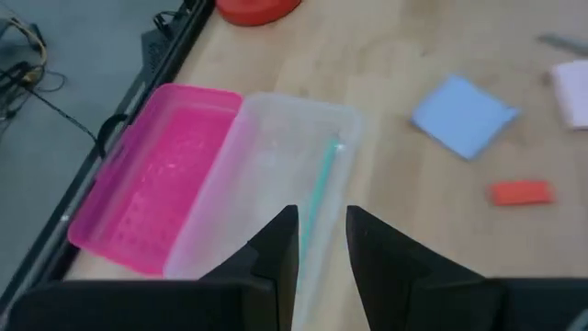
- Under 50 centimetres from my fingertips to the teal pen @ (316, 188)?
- Yes.
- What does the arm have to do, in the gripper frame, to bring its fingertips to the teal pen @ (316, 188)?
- Right: 1.0 centimetres, down: 6.8 centimetres and forward: 18.4 centimetres.
